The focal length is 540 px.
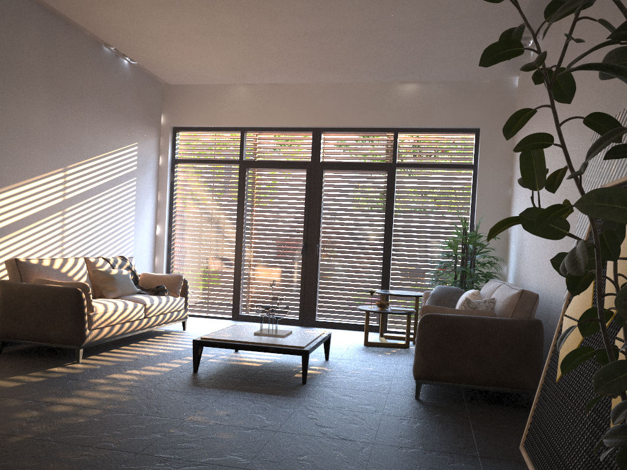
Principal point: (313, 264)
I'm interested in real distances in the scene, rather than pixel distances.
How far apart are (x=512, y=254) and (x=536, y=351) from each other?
9.62ft

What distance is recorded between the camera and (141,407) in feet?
12.1

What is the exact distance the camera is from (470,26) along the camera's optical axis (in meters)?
5.36

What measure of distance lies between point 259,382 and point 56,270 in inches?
98.6

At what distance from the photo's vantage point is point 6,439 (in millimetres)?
3008

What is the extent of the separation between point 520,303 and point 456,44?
124 inches

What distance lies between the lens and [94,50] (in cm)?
659

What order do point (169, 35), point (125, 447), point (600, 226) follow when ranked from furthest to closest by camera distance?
point (169, 35)
point (125, 447)
point (600, 226)

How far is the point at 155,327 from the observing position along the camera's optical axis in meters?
6.24

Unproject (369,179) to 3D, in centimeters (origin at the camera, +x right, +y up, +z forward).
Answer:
(81, 124, 782)

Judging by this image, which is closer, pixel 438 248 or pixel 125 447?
pixel 125 447

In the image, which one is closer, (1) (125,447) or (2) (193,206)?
(1) (125,447)

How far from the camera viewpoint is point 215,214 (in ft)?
27.3

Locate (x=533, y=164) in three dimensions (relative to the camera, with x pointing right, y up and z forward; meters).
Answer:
(0.90, 0.41, 2.23)

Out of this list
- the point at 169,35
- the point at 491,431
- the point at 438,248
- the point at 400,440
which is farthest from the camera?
the point at 438,248

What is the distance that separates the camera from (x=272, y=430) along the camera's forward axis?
338 centimetres

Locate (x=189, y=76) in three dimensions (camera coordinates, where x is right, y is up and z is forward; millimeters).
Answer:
(-1701, 2588, 7436)

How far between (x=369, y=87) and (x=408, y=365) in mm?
4084

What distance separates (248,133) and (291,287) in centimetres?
241

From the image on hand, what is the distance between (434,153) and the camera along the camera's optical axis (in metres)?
7.63

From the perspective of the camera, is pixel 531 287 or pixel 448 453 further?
pixel 531 287

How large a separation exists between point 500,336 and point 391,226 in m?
3.77

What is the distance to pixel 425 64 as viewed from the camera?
256 inches
